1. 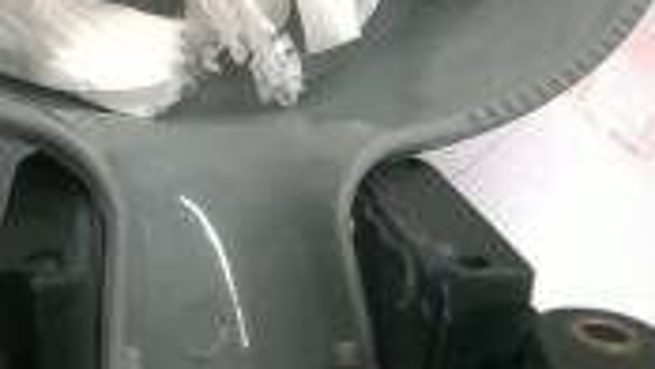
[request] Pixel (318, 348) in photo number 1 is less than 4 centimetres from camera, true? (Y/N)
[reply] N.
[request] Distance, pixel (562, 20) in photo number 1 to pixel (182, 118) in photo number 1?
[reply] 4.9 centimetres.
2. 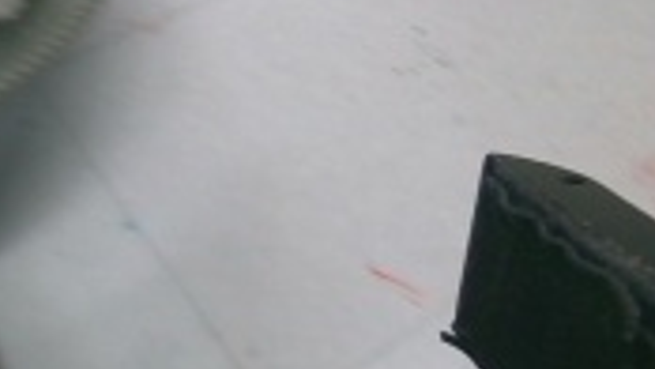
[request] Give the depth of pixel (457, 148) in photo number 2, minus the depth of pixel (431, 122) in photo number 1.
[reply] 9.7 centimetres.
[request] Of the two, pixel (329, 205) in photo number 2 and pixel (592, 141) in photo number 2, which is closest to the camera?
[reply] Pixel (329, 205) in photo number 2.
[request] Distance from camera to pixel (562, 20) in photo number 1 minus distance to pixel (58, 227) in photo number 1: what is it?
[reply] 3.2 centimetres.
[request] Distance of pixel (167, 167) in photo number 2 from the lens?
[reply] 17.3 centimetres.
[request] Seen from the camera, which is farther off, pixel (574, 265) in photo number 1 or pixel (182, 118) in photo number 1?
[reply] Pixel (574, 265) in photo number 1.
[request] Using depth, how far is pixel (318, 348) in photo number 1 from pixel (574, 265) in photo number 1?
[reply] 12.9 centimetres.
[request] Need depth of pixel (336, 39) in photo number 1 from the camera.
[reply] 11.3 centimetres.
